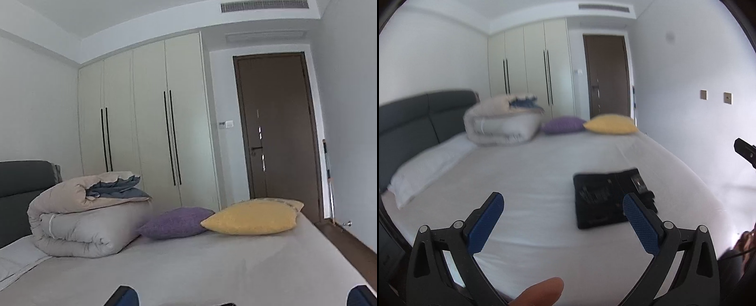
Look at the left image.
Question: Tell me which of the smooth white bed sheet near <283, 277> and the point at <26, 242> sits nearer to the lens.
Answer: Looks like the smooth white bed sheet near <283, 277>.

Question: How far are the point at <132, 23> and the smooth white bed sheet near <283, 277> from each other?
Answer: Straight line: 331 centimetres.

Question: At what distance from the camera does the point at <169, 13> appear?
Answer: Close to 286 centimetres.

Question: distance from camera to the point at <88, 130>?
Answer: Around 325 centimetres.

